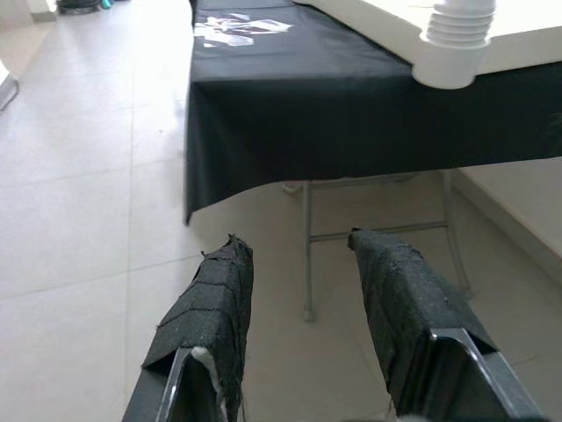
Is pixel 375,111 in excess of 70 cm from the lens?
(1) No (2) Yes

1

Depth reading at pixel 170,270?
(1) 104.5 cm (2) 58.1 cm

1

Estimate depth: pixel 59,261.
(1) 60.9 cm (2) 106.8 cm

2

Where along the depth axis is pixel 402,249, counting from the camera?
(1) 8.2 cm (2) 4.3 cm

1

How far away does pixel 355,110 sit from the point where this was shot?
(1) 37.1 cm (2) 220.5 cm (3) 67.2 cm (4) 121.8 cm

1

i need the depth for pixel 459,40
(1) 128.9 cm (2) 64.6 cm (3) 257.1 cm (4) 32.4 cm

4

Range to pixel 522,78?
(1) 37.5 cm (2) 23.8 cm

1

